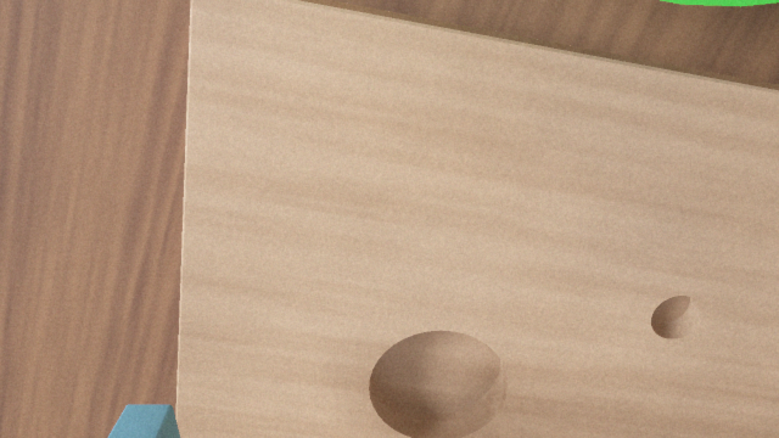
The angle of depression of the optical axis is 66 deg.
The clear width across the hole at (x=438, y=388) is 1 inch.
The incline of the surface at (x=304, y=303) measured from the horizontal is 0 deg.
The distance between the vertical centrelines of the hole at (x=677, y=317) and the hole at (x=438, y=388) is 2 inches.
